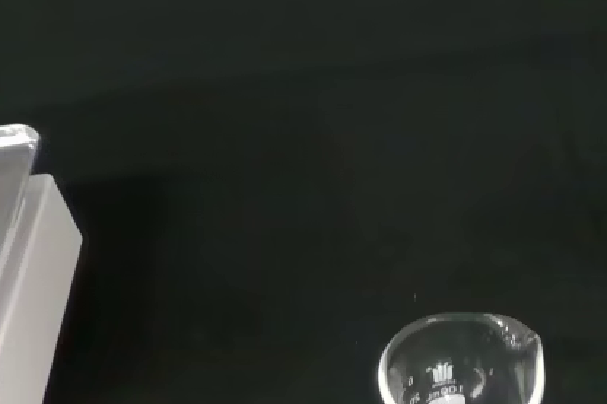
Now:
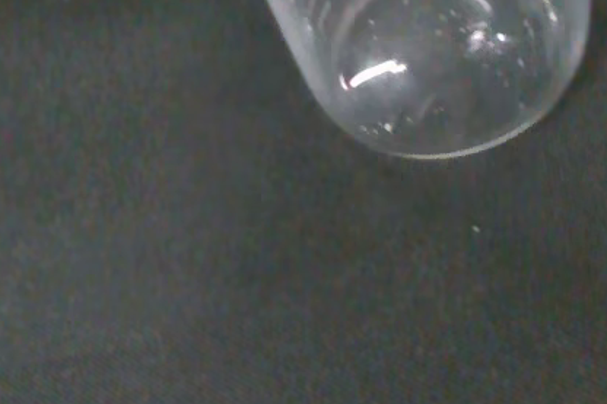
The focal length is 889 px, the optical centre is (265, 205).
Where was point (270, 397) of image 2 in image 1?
out of view
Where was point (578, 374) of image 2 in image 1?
out of view
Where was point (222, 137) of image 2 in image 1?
out of view
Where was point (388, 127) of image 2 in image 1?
out of view
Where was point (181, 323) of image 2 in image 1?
out of view
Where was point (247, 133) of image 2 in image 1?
out of view
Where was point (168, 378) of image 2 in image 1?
out of view
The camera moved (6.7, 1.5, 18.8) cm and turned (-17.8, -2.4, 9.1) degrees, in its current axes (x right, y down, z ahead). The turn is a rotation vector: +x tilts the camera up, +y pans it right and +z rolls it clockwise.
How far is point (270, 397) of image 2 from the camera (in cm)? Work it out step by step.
In image 1: out of view, so can't triangulate
Depth: about 14.7 cm
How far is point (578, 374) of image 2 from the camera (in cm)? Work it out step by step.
In image 1: out of view, so can't triangulate
Depth: about 13.3 cm
